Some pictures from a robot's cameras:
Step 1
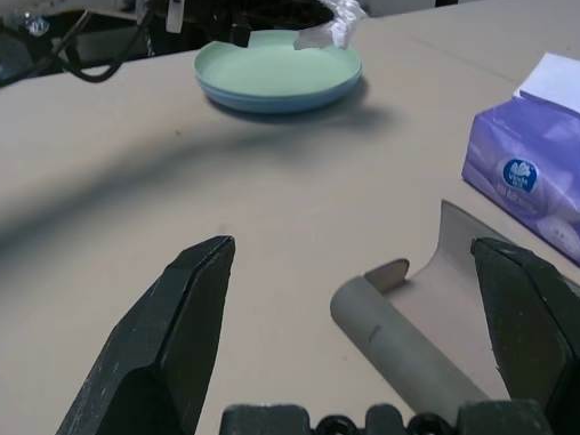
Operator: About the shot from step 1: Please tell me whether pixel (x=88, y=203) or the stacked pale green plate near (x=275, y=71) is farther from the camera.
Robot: stacked pale green plate near (x=275, y=71)
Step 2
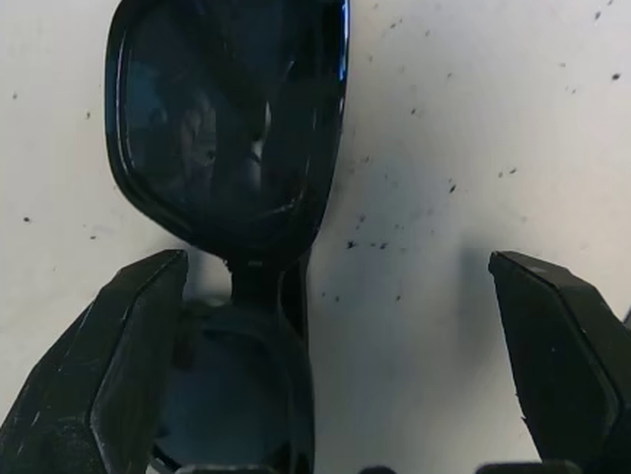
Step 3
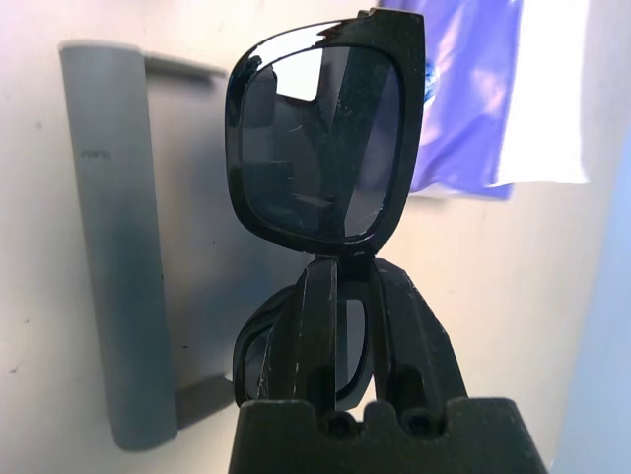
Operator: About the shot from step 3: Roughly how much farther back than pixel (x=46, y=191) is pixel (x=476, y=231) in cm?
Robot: 25.2
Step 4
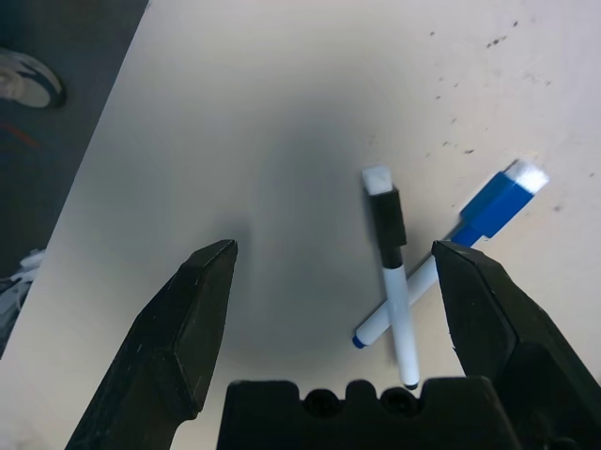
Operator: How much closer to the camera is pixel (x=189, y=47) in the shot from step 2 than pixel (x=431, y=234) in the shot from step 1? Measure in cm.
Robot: 19.0
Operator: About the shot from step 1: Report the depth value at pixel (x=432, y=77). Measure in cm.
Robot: 52.3
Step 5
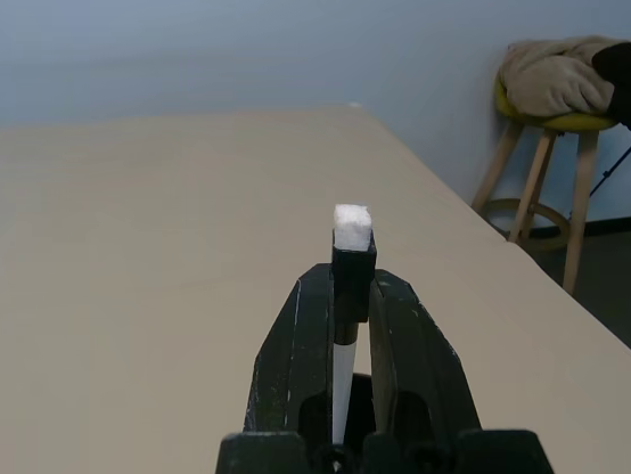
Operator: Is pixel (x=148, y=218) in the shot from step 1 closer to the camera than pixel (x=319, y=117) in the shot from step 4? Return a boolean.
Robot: False
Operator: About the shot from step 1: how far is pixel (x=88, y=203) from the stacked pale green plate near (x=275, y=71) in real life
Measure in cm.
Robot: 28.1
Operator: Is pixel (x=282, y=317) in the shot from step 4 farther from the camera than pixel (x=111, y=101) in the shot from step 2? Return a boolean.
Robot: True
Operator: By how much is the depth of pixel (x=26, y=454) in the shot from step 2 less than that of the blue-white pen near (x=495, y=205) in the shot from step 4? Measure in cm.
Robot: 7.8
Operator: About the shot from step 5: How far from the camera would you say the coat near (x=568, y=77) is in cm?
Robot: 114.8
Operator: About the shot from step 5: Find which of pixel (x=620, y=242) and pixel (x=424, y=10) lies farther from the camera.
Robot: pixel (x=620, y=242)
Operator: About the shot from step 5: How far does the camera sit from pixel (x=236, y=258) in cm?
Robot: 48.2
